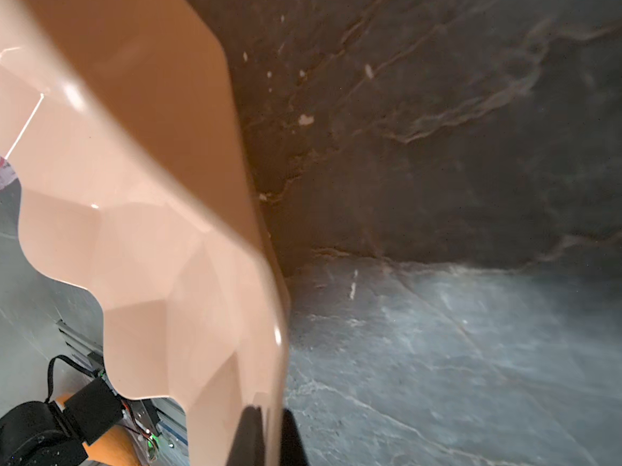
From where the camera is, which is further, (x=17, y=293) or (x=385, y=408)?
(x=17, y=293)

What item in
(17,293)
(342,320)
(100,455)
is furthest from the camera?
(17,293)

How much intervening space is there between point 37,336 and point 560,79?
849 millimetres

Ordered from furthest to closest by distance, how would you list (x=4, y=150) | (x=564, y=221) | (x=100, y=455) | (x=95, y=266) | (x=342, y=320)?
1. (x=100, y=455)
2. (x=95, y=266)
3. (x=4, y=150)
4. (x=342, y=320)
5. (x=564, y=221)

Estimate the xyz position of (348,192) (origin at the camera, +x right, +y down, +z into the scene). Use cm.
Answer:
(1.2, -1.3, 12.3)

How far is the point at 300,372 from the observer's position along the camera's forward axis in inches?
7.35

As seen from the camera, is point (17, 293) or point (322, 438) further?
point (17, 293)

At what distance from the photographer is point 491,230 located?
101 millimetres

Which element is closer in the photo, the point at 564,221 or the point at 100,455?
the point at 564,221

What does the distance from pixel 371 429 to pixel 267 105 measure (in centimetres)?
14.0

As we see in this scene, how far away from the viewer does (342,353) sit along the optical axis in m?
0.160

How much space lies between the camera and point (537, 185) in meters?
0.091

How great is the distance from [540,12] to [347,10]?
0.044 metres

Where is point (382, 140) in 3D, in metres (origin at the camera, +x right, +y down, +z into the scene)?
(0.020, -0.026, 0.108)

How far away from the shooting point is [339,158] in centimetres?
11.9

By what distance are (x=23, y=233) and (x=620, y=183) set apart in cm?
28.3

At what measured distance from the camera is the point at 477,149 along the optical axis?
9.5 cm

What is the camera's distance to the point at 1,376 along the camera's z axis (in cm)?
61.2

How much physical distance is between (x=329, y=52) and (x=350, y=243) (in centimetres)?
6.0

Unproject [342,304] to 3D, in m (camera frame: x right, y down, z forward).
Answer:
(0.011, 0.027, 0.147)

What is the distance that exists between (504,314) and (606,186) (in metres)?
0.041

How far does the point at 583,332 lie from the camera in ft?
0.325

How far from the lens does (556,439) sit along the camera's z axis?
0.383 feet
